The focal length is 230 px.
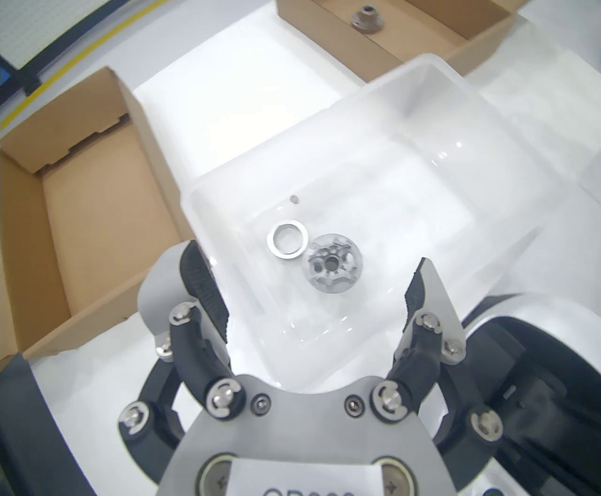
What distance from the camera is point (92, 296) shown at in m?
0.287

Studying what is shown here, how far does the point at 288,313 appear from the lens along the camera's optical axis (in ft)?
0.851

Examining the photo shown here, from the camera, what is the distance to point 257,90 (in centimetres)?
33.6

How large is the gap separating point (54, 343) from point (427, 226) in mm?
449

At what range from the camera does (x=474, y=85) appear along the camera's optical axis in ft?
1.042

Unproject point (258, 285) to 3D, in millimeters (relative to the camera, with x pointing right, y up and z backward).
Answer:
(-43, -42, -264)

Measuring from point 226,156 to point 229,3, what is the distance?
1.125 ft

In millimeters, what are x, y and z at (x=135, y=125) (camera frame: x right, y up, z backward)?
(-208, 162, -279)

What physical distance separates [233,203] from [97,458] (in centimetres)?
35.3

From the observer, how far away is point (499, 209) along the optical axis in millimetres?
249

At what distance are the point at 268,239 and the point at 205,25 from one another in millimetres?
434

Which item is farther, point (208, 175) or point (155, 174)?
point (155, 174)

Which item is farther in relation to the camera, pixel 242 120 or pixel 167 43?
pixel 167 43

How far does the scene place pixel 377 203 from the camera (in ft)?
0.920

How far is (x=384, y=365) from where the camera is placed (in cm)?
24.0

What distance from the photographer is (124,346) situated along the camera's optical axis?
0.876ft

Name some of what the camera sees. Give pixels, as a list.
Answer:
- ring (288, 239)
- clear bin (474, 141)

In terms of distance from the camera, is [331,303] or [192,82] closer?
[331,303]
